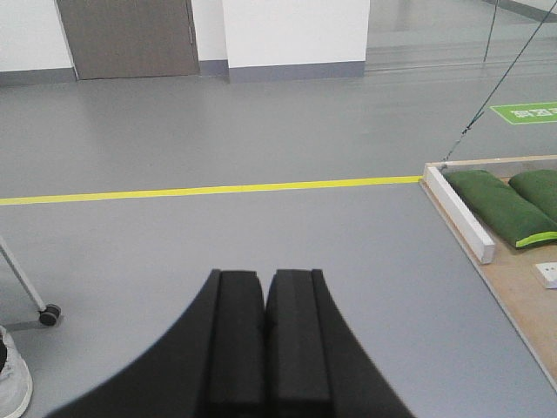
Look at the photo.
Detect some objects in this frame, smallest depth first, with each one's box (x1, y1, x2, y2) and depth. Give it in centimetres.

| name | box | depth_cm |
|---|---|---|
| white stand with caster | [0, 235, 61, 326] | 126.5 |
| white block | [535, 262, 557, 288] | 126.6 |
| wooden platform | [422, 156, 557, 391] | 131.8 |
| green sandbag | [445, 170, 557, 248] | 140.2 |
| green sandbag | [509, 170, 557, 222] | 157.0 |

